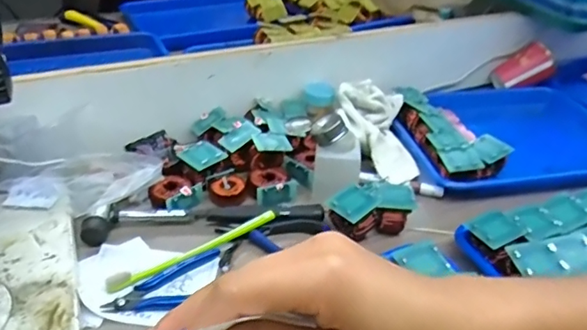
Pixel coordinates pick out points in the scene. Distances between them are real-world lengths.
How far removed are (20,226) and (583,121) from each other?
2.868ft

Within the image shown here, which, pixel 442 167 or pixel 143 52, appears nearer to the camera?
pixel 442 167

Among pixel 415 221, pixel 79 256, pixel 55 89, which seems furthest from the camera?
pixel 415 221

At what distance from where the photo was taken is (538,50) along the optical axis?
3.056 ft

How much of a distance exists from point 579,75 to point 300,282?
3.686 ft

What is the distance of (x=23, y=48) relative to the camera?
36.49 inches

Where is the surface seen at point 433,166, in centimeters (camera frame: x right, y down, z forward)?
(18.6, 0.2, 68.1)

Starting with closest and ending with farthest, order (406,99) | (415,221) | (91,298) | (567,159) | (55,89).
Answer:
(91,298), (55,89), (415,221), (406,99), (567,159)

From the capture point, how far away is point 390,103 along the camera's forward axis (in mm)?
769

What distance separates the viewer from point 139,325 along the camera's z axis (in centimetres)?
47.4

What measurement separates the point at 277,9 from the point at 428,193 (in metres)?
0.72

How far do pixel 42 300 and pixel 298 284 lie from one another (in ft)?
1.17

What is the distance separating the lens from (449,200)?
2.192 ft

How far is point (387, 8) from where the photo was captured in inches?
40.95

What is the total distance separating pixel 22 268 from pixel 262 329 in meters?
0.38

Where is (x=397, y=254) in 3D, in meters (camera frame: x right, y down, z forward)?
(0.101, 0.087, 0.497)

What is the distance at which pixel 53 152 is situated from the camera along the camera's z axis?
2.034 feet

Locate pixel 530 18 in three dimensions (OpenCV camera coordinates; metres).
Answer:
(0.471, -0.290, 1.017)

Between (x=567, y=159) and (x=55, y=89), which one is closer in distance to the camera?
(x=55, y=89)

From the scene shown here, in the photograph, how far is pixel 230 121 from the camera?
70.0 cm

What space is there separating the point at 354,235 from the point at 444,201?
15.3 centimetres

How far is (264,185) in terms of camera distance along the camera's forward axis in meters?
0.63

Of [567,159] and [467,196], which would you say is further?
[567,159]
